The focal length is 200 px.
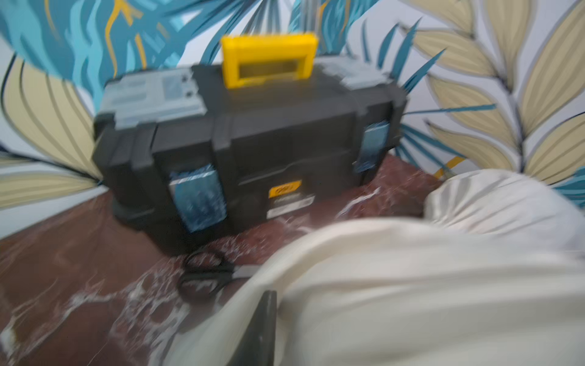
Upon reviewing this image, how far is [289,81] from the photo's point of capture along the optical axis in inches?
10.82

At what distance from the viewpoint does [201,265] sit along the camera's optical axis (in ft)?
0.929

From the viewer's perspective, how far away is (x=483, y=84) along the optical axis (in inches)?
15.04

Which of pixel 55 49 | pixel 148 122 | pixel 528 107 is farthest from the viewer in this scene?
pixel 528 107

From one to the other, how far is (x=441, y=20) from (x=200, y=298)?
1.921 feet

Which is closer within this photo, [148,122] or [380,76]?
[148,122]

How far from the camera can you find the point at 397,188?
41.1cm

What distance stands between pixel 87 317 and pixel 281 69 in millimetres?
376

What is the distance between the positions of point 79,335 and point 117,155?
0.679 ft

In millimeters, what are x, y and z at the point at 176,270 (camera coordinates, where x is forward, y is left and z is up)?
(280, 158, -112)

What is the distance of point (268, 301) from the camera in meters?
0.081

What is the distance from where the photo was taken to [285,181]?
0.975ft

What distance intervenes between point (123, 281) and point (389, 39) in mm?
625

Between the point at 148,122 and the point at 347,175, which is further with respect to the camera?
the point at 347,175

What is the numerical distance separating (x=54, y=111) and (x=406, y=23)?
0.622 metres

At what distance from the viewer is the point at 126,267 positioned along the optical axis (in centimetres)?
27.9

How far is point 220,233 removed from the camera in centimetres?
30.4

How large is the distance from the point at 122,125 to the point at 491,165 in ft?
2.062

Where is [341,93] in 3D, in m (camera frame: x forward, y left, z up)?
(0.269, -0.065, 0.109)

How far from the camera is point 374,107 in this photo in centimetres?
29.7

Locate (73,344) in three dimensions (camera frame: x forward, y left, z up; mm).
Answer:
(222, 238, -165)

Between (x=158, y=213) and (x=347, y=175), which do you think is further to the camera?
(x=347, y=175)

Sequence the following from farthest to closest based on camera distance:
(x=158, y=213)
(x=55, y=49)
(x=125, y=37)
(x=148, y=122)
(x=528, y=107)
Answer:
1. (x=528, y=107)
2. (x=125, y=37)
3. (x=55, y=49)
4. (x=158, y=213)
5. (x=148, y=122)
